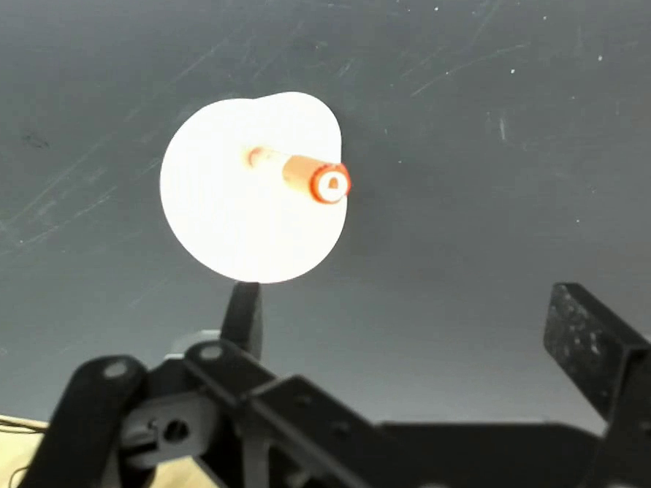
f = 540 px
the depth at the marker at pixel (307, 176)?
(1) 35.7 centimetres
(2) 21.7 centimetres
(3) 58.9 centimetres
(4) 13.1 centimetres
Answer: 2
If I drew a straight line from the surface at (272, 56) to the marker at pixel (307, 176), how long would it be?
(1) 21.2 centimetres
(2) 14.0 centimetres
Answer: 2
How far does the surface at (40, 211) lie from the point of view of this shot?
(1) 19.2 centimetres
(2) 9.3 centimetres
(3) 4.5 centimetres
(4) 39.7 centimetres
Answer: 4
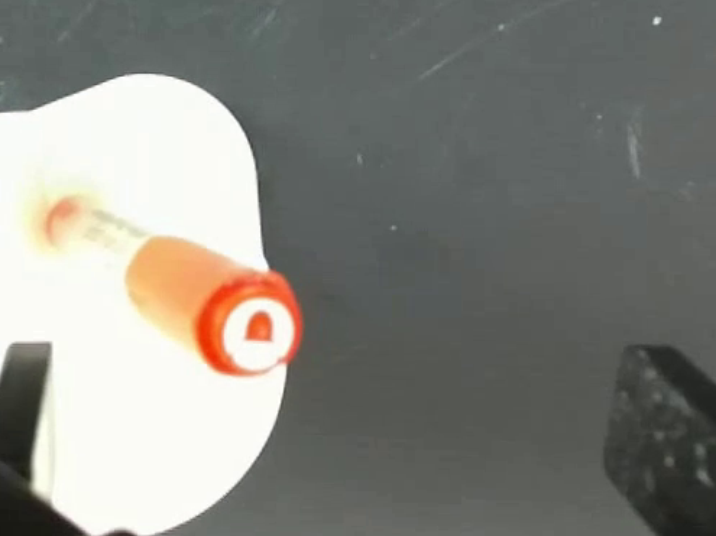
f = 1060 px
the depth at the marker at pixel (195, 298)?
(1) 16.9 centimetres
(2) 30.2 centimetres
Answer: 1
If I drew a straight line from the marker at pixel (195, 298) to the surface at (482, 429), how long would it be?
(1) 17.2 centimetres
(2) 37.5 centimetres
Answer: 1
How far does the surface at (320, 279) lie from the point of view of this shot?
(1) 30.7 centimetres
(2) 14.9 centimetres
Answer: 1
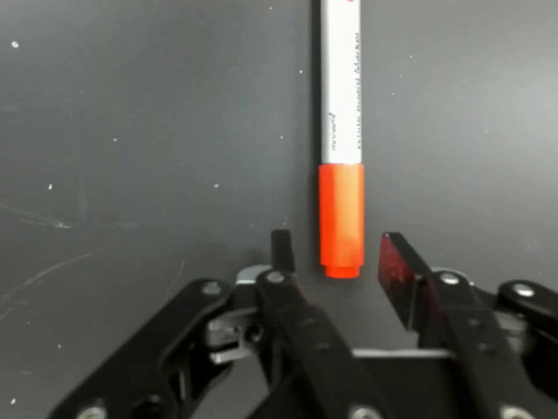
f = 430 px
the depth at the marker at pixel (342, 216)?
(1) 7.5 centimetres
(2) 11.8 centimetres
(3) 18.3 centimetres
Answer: 3
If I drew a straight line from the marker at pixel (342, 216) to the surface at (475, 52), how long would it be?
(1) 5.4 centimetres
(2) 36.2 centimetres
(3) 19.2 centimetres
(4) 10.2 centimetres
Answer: 4
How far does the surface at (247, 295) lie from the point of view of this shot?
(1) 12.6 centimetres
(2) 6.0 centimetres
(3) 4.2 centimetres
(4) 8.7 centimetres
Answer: 1
